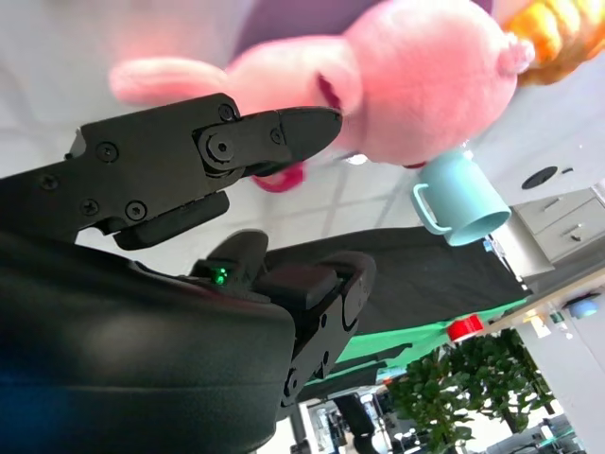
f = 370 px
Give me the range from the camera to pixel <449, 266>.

0.951 m

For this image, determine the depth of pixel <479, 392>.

3.663 m

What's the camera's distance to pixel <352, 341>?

0.845 m

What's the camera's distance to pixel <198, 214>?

0.094 m

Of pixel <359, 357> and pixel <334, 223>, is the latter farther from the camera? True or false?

False

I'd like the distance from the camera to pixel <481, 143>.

0.454 m

